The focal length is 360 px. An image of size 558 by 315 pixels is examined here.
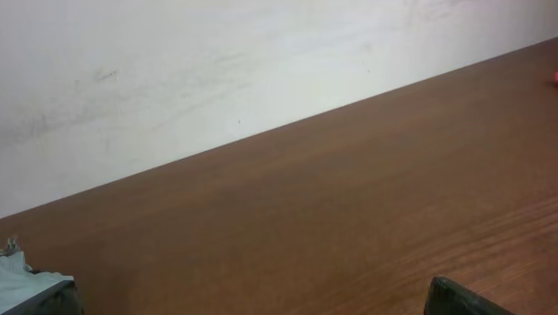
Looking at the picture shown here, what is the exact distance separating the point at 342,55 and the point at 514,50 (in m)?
0.402

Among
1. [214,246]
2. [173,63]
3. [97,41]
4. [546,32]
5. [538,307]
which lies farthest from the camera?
[546,32]

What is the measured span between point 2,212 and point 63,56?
27.9 centimetres

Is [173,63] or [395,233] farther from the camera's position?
[173,63]

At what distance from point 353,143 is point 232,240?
9.83 inches

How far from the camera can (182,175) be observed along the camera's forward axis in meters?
0.556

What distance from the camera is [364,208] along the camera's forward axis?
0.400 meters

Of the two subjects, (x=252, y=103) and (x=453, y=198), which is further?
(x=252, y=103)

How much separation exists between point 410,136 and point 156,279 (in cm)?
39.5

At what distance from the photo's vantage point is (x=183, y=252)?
1.274ft

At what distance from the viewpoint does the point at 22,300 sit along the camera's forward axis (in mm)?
260

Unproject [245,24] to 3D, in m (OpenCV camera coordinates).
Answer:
(-0.055, -0.211, 0.570)

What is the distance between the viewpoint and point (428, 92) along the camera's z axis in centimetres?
66.8

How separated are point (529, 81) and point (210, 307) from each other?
63.4 centimetres

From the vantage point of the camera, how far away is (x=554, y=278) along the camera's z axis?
0.922ft

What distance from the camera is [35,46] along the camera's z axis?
1.573ft

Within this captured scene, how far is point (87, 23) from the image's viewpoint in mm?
492

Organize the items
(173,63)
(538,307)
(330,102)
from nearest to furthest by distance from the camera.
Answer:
1. (538,307)
2. (173,63)
3. (330,102)

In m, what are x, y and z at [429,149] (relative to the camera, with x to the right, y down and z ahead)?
(0.201, -0.010, 0.489)

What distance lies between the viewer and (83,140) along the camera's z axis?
1.798ft

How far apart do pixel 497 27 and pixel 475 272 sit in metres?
0.633

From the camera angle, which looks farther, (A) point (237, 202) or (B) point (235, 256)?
(A) point (237, 202)

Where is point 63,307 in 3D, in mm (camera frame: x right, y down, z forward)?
(-53, 37, 82)
